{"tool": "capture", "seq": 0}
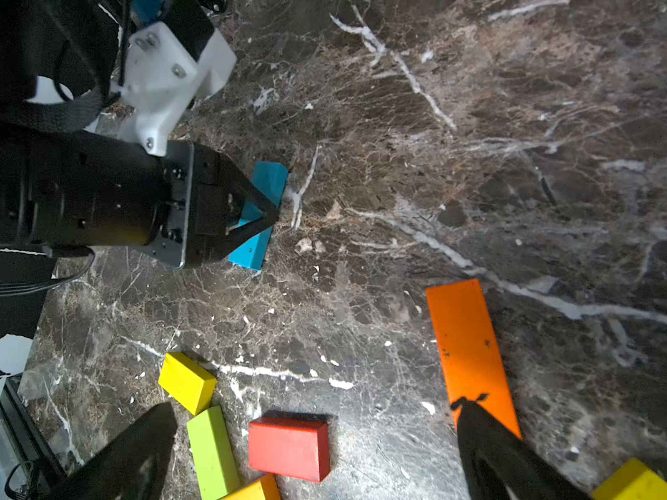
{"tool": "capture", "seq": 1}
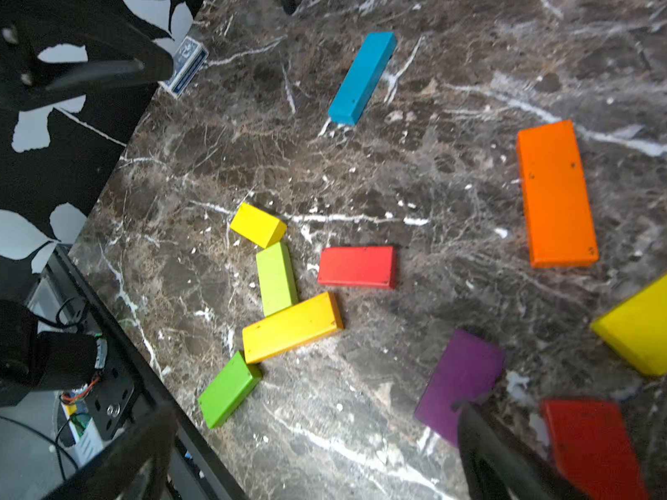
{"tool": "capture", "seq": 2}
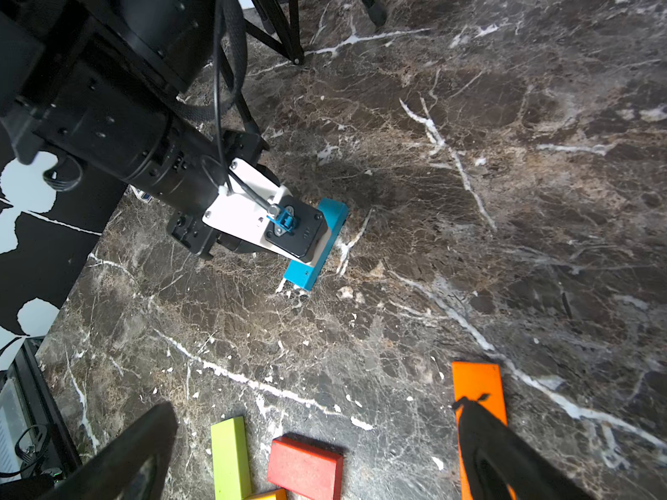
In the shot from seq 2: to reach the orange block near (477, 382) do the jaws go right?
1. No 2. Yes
2
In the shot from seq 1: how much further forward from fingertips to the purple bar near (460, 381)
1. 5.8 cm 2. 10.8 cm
1
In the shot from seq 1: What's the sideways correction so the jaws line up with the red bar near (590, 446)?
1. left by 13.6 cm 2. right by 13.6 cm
2
